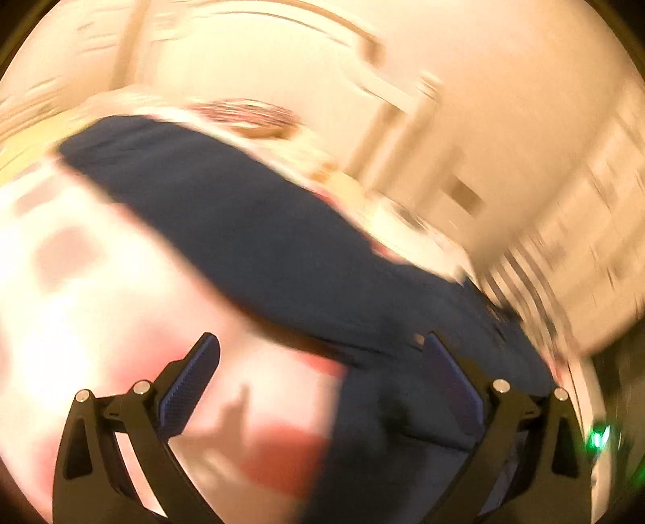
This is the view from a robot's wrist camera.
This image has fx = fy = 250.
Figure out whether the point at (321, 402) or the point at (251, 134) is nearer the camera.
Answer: the point at (321, 402)
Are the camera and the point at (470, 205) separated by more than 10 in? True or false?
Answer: true
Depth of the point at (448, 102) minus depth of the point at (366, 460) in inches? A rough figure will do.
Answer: 23 in
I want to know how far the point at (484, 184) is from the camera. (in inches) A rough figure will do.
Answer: 32 in
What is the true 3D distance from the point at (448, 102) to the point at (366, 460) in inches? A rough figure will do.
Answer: 41 in
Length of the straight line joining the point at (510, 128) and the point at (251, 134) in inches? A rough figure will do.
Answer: 38 in
